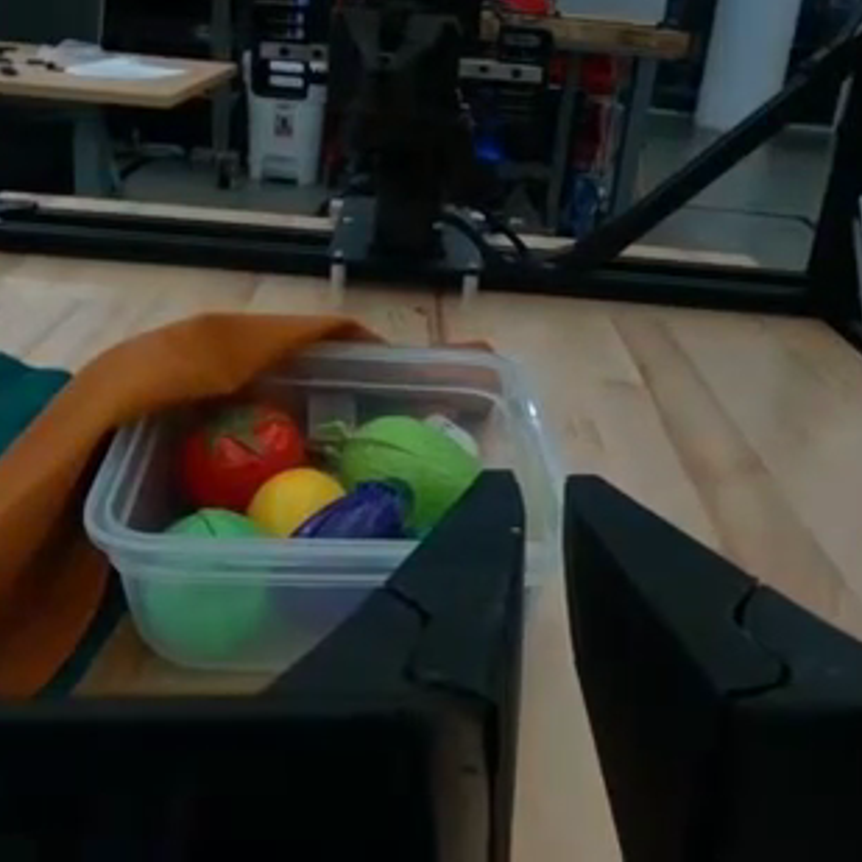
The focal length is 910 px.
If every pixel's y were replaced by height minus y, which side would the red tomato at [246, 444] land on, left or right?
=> left
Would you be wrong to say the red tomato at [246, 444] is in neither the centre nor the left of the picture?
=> yes
